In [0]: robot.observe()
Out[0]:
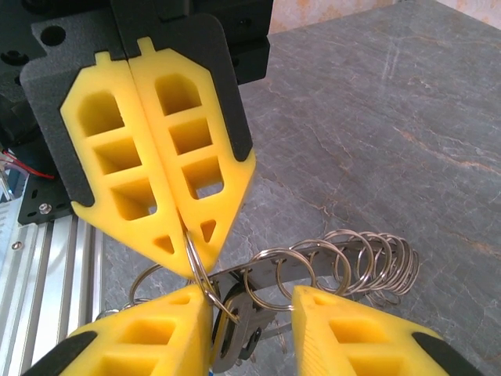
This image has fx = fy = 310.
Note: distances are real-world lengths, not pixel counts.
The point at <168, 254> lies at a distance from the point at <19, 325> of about 30.5 cm.
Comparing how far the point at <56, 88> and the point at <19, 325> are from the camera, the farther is the point at <19, 325>.
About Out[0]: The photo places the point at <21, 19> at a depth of 8.1 cm.
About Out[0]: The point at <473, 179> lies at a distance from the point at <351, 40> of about 36.6 cm.
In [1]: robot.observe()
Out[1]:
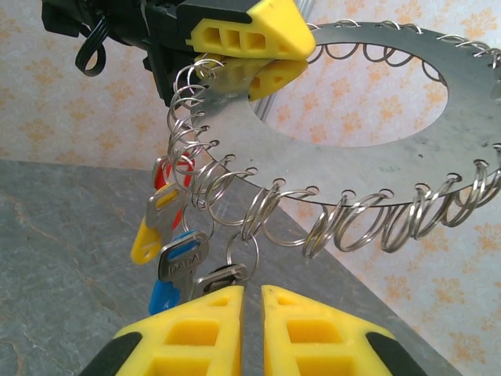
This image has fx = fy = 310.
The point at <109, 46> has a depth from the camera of 62.7 cm.
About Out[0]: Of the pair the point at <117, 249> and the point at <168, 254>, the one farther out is the point at <117, 249>.
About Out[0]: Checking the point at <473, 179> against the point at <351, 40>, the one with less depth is the point at <473, 179>.
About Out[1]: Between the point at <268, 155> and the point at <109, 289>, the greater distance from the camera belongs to the point at <109, 289>.
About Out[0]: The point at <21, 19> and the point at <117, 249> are 28.8 cm apart.
